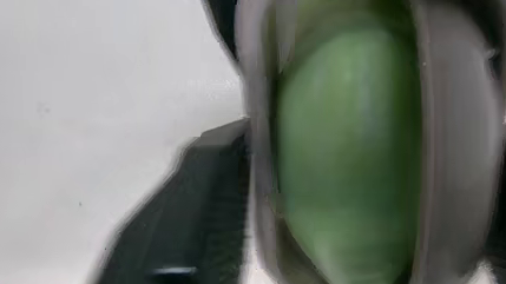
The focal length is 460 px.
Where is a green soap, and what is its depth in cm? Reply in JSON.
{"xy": [349, 92], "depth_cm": 6.7}
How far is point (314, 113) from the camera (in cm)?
6.9
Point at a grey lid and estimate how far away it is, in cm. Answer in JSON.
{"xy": [467, 34], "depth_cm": 6.8}
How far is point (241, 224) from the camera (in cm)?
7.8
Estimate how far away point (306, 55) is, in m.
0.07
